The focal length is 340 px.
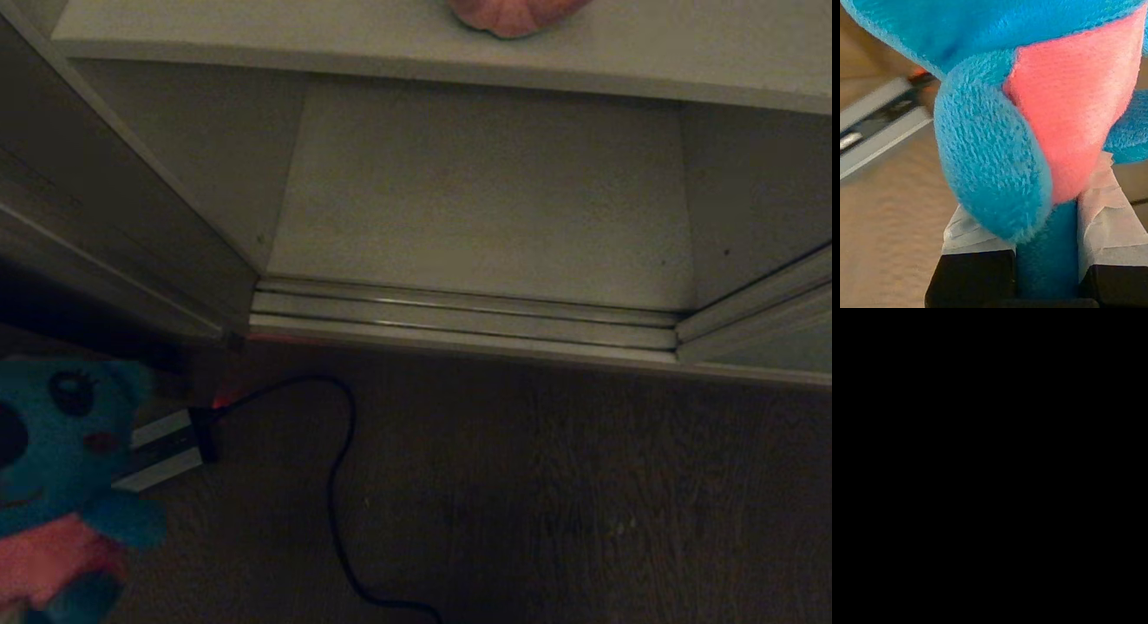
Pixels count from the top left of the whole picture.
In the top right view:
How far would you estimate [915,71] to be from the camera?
2.160ft

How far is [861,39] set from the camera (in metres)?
0.509

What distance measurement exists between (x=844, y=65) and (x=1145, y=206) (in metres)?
0.594

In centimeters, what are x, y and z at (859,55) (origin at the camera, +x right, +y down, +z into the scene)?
(-20.5, -15.1, 52.6)

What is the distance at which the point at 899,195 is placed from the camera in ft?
2.070

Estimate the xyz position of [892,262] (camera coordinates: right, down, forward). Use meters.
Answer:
(-0.184, 0.197, 0.623)

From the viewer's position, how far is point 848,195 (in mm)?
627

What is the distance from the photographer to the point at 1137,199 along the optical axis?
2.128ft

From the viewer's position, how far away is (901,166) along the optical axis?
63.5cm

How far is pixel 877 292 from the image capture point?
0.620 meters

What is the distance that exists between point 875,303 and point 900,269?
0.073m

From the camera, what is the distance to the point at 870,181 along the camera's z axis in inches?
24.81

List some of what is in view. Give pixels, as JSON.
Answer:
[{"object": "pink-red shirt", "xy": [1037, 64]}]

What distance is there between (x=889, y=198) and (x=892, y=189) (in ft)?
0.056

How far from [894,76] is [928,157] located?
16.9 centimetres
